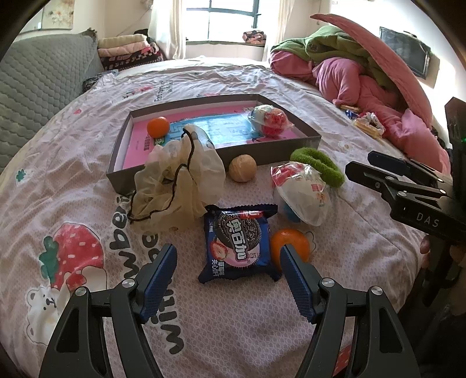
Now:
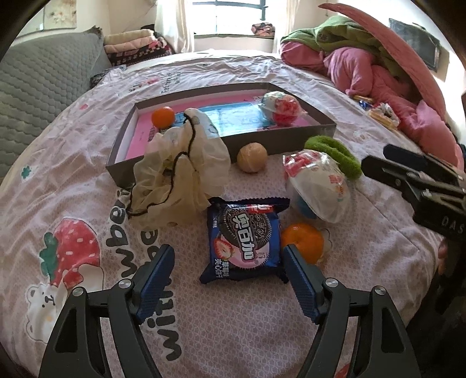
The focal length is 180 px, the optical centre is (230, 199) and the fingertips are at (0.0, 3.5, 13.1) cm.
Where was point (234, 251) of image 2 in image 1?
[228, 252]
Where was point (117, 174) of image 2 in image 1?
[118, 182]
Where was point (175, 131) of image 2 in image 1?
[174, 144]
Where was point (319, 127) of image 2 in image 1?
[305, 139]
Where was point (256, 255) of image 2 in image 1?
[248, 255]
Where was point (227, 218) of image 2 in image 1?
[221, 223]
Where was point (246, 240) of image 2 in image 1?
[239, 243]
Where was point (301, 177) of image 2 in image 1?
[287, 186]
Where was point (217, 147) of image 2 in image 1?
[213, 160]
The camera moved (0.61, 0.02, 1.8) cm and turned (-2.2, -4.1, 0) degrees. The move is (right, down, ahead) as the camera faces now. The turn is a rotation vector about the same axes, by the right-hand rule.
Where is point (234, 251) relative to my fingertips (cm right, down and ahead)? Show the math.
Match in image 1: (228, 252)
Lens distortion: small
Corrected for the turn = (228, 252) rotated by (2.2, 4.1, 0) degrees = (241, 245)
Disparity in x = 241 − 234 = 7 px, too small to triangulate
Depth by eye ≈ 12.2 cm
Right of the camera = (x − centre x) × depth ÷ focal length = (234 − 230) × 12.2 ÷ 180 = 0.3 cm
Down from the camera = (y − centre y) × depth ÷ focal length = (251 − 199) × 12.2 ÷ 180 = 3.5 cm
Offset = (right, down, depth) − fingertips = (0.3, 3.5, 12.2) − (0.0, 3.5, 13.1) = (0.3, 0.0, -0.9) cm
Between the fingers? yes
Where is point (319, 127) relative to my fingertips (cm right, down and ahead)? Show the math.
Match in image 1: (305, 139)
Lens distortion: too large to triangulate
Depth by eye ≈ 20.1 cm
Right of the camera ≈ 11.6 cm
Down from the camera ≈ -9.5 cm
Offset = (right, down, depth) − fingertips = (11.6, -9.5, 20.1) − (0.0, 3.5, 13.1) = (11.6, -13.0, 7.0) cm
Between the fingers? no
